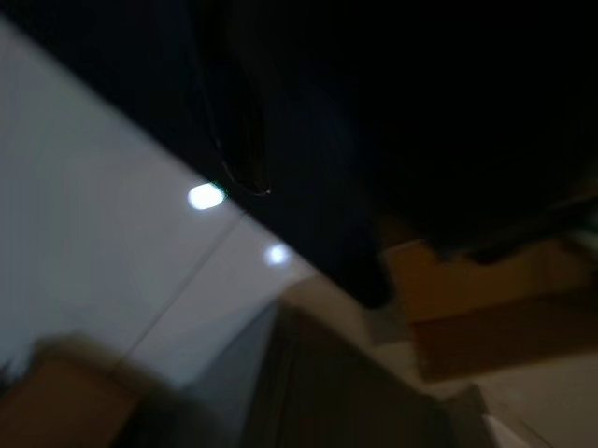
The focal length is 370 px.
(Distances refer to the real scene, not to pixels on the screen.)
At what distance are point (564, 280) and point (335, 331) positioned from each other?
46.7cm

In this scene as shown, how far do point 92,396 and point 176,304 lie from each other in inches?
10.81

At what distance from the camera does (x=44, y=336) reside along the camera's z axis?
33.71 inches

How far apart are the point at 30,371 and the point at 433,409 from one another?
2.845 ft

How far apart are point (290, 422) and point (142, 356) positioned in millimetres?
490

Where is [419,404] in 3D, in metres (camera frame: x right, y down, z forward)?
(0.254, 0.373, 0.778)

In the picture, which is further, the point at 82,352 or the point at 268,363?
the point at 82,352

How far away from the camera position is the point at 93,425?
77.1cm

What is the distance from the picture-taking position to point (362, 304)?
752mm

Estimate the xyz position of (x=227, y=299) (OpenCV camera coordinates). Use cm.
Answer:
(-14.9, 14.7, 77.3)

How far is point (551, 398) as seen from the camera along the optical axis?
31.58 inches

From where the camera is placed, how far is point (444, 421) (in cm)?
79.2

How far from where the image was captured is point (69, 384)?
79.5 cm

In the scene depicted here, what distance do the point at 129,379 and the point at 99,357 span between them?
0.087 m

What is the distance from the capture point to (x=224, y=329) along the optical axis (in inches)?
31.40

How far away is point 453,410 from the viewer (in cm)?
80.2

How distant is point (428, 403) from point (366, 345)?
0.194m

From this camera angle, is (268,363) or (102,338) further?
(102,338)

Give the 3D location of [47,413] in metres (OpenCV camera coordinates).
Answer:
(-0.516, 0.380, 0.750)

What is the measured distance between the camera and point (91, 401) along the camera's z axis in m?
0.793

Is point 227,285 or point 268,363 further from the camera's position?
point 227,285
